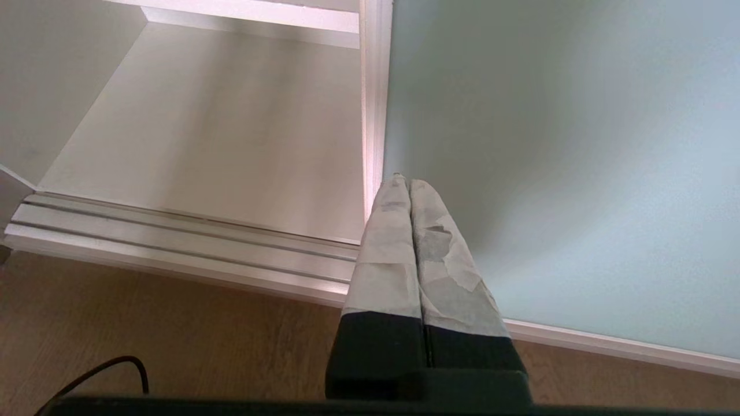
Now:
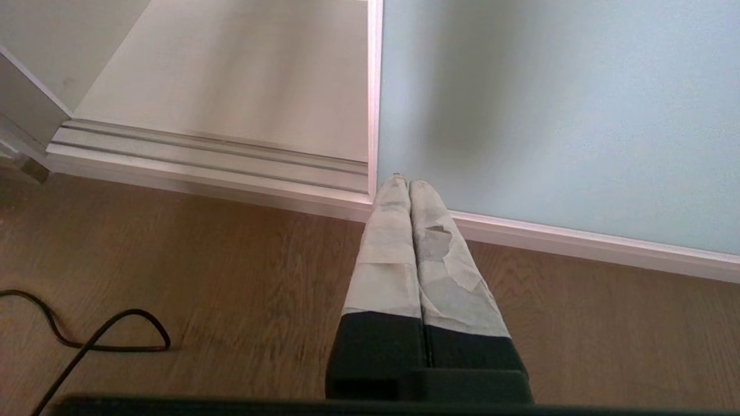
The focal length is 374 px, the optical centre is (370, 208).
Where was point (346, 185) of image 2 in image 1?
[339, 276]
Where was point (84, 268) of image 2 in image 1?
[40, 370]
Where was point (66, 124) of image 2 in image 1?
[29, 199]
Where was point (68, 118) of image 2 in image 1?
[32, 191]
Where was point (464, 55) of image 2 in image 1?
[481, 203]
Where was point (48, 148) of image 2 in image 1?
[7, 229]
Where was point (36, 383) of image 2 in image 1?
out of view
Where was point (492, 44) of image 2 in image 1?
[519, 196]
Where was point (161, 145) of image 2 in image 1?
[133, 226]
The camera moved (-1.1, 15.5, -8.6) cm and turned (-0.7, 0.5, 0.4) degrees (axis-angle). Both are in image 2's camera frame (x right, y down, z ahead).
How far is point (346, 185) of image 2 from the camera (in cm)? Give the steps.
Match in image 1: (339, 276)
Lens distortion: small
With the camera's turn undone = (339, 276) rotated by (0.7, -0.5, -0.4) degrees = (336, 272)
Parallax in y = 272 - 185 = 87 px
Pixels from centre = 272 - 208 = 64 px
Depth = (focal length * move down - pixels from centre * move ahead) / parallax = (374 * 15.5 - 64 * (-8.6)) / 87 = (5797 - (-550.4)) / 87 = 6347.4 / 87 = 73.0 cm
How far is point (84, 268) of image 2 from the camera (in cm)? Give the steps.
Match in image 1: (40, 370)
Lens distortion: small
With the camera's turn undone = (40, 370) rotated by (0.7, -0.5, -0.4) degrees = (37, 368)
Parallax in y = 368 - 268 = 100 px
Pixels from centre = 368 - 208 = 160 px
Depth = (focal length * move down - pixels from centre * move ahead) / parallax = (374 * 15.5 - 160 * (-8.6)) / 100 = (5797 - (-1376)) / 100 = 7173 / 100 = 71.7 cm
